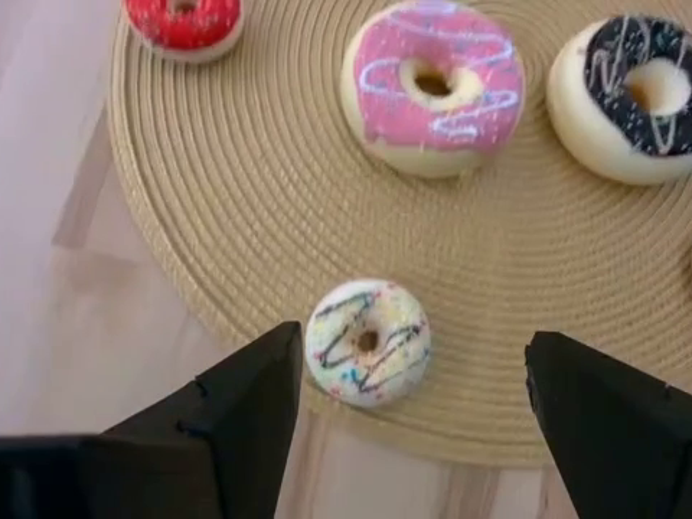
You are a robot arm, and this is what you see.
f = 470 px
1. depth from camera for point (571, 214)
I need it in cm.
about 21.3cm
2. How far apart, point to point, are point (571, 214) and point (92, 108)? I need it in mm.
about 221mm
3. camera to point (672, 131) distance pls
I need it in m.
about 0.193m
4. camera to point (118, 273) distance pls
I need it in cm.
about 19.5cm
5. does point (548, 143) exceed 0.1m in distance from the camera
yes
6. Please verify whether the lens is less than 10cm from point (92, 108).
no
